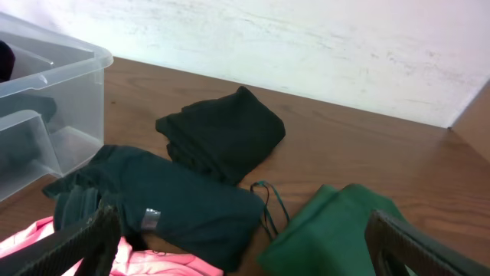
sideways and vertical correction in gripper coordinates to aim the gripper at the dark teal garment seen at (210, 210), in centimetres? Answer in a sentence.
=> It's 3.3 centimetres left and 9.5 centimetres down in the gripper's frame.
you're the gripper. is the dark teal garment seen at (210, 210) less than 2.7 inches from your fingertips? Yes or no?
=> no
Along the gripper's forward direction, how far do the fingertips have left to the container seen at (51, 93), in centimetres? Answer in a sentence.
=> The gripper's remaining advance to be level with the container seen at (51, 93) is 15.9 centimetres.
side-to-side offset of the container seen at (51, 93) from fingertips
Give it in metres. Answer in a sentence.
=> The lateral offset of the container seen at (51, 93) from the gripper fingertips is 0.185 metres left.
